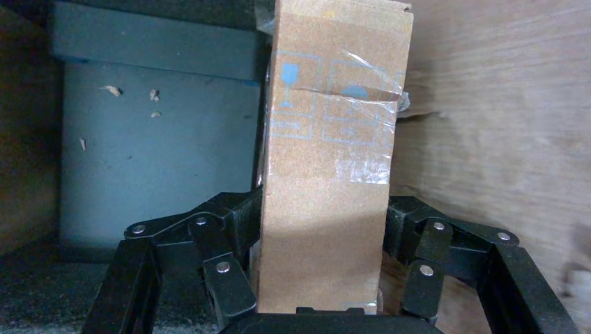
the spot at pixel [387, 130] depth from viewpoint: 13.6 centimeters
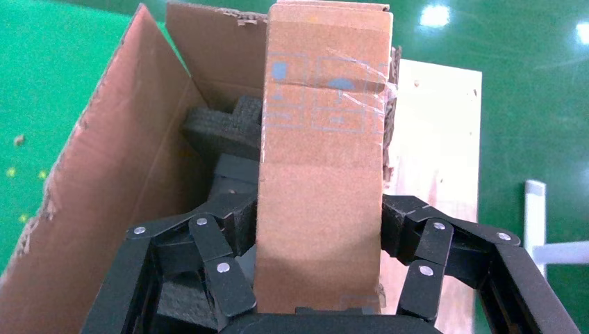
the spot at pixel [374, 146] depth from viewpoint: 14.5 centimeters
